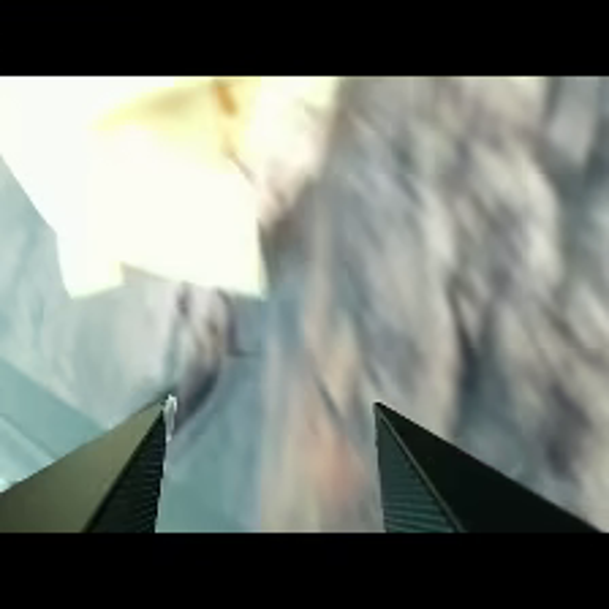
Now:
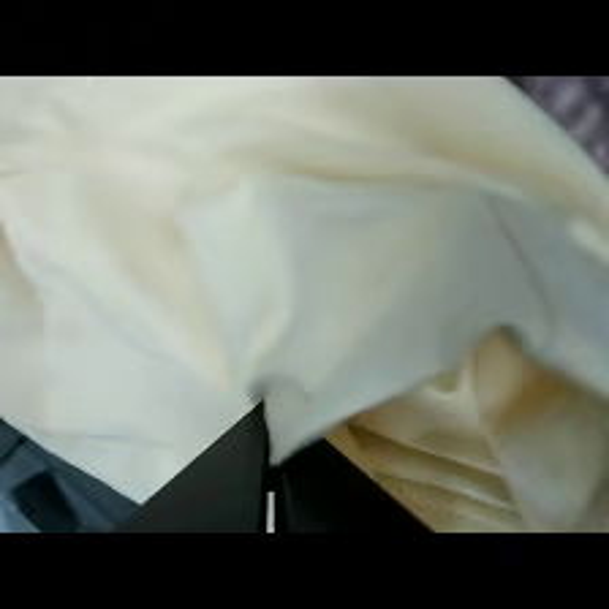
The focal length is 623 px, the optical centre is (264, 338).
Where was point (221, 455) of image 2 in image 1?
on the gripper
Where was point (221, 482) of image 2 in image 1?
on the gripper
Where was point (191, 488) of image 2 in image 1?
on the gripper
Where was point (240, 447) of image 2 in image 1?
on the gripper
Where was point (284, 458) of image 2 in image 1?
on the gripper
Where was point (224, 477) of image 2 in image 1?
on the gripper
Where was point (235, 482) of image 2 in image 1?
on the gripper
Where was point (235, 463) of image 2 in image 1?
on the gripper
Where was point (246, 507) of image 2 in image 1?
on the gripper
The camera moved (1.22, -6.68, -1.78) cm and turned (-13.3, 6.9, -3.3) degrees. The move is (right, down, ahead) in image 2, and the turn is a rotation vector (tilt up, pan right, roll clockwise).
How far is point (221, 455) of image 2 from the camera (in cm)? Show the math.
In image 1: it moves with the camera, so can't triangulate
Depth ≈ 15.5 cm
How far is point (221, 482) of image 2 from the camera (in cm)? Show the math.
In image 1: it moves with the camera, so can't triangulate
Depth ≈ 14.0 cm
